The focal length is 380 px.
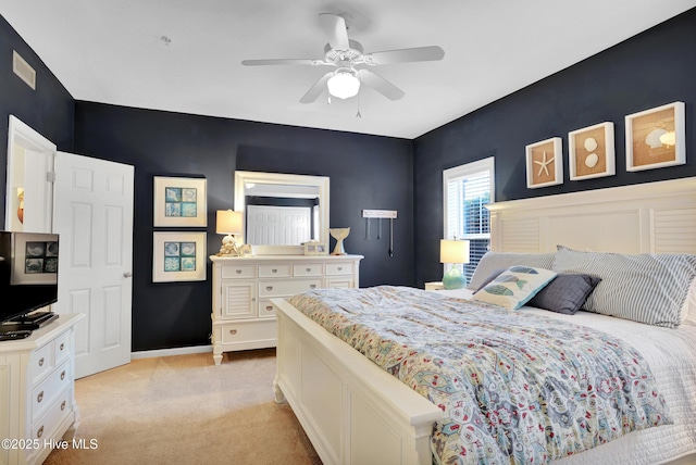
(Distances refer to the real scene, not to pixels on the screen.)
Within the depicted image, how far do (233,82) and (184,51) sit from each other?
1.91 ft

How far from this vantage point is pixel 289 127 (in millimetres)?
4676

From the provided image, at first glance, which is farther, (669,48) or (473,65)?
(473,65)

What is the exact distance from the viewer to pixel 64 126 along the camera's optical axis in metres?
3.56

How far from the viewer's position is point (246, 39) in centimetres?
268

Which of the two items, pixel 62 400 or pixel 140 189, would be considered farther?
pixel 140 189

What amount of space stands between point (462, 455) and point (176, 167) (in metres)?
4.09

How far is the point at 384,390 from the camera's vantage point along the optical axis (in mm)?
1250

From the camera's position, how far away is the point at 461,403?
1128 millimetres

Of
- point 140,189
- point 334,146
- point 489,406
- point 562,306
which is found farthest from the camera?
point 334,146

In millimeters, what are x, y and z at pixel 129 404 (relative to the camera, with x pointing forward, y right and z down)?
(2867, -1653, 1307)

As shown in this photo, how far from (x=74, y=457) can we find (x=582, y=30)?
4.17 m

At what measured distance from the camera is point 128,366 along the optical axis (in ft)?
12.3

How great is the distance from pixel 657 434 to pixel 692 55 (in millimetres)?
2277

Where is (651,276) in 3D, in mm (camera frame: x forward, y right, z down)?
(2064, 1659, 240)

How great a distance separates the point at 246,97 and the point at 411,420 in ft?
11.4

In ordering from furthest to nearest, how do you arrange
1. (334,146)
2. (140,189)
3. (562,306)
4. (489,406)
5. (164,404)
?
(334,146) → (140,189) → (164,404) → (562,306) → (489,406)

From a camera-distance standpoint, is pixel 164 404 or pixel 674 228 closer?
pixel 674 228

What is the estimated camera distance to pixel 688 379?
169 centimetres

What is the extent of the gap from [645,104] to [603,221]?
2.75 ft

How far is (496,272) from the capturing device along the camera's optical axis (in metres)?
2.91

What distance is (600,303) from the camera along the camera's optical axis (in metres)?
2.22

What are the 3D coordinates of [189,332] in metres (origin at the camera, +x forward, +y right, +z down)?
(4.21, -1.76, 1.12)
